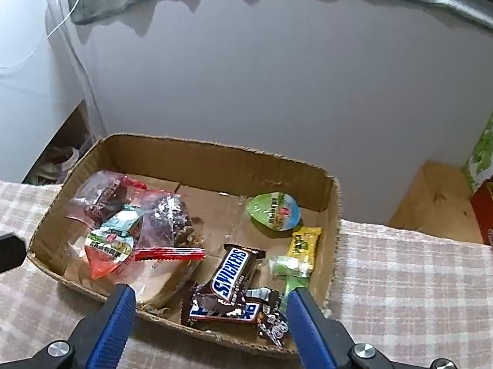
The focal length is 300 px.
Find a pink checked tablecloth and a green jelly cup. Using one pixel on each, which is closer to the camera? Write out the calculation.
Pink checked tablecloth: pixel (400, 277), depth ≈ 24.8 cm
Green jelly cup: pixel (275, 209), depth ≈ 27.6 cm
Depths: 24.8 < 27.6
Closer: pink checked tablecloth
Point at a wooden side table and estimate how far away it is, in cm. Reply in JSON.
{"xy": [444, 194], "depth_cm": 58.0}
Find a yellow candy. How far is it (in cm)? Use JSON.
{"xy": [304, 243], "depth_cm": 26.5}
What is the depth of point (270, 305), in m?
0.234
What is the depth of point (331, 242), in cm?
22.7
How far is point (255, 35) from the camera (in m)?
0.521
